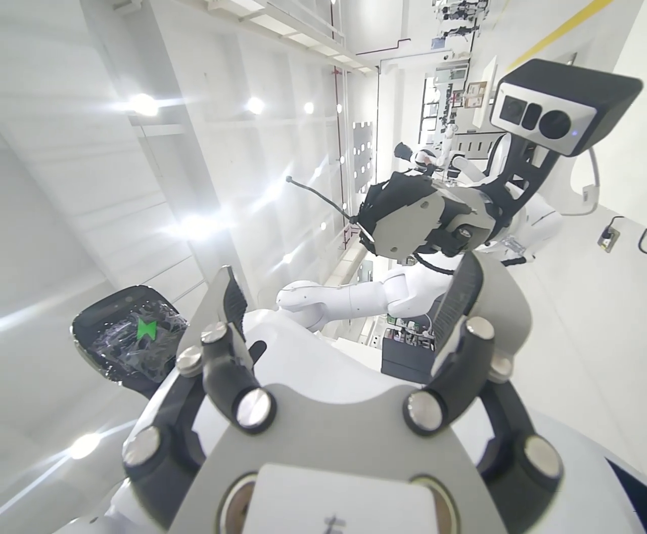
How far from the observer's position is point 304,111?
229.67 inches

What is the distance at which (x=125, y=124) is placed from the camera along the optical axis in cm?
336.6

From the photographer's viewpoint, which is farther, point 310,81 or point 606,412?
point 310,81

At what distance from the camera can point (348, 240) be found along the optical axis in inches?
314.59

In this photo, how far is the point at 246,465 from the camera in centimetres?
4.9

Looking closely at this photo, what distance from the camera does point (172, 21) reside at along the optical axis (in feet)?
11.30

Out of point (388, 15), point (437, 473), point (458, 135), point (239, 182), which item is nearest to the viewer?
point (437, 473)

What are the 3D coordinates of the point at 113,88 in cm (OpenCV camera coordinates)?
(-325.3, -228.7, 319.7)

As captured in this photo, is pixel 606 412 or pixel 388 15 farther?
pixel 388 15

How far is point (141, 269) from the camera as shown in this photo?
3993 mm

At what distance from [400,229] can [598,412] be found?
1.81 m

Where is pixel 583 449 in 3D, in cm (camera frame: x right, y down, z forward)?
(27.8, 23.0, 25.8)

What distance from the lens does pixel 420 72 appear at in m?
5.74

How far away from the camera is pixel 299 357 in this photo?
36.8 centimetres

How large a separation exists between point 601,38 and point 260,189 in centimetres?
515.9

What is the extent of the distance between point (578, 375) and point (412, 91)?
6798mm

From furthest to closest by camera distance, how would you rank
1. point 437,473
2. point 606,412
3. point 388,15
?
1. point 388,15
2. point 606,412
3. point 437,473

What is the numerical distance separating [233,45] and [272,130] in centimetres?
149.2

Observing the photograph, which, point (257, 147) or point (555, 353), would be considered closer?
point (555, 353)

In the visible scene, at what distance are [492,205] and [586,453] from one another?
12.11 inches

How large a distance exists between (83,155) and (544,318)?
560.1 centimetres

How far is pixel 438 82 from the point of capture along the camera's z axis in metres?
5.64

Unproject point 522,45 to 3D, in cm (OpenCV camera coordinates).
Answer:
(239.9, -272.3, 300.0)
